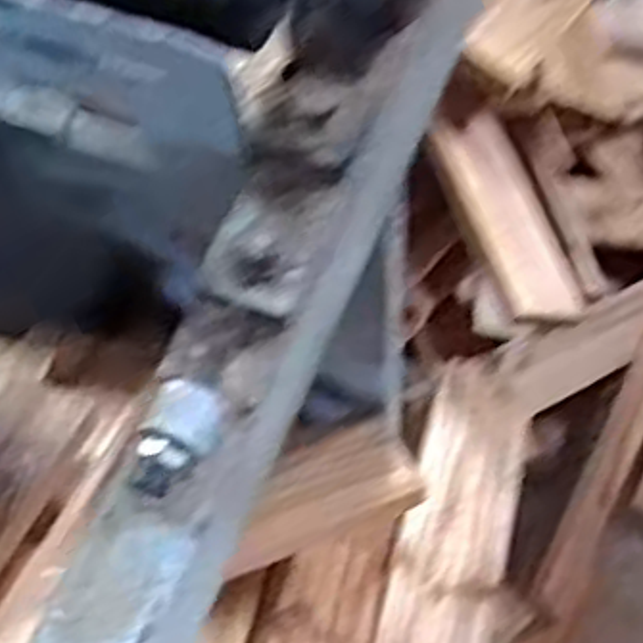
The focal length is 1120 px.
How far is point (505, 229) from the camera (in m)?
0.898
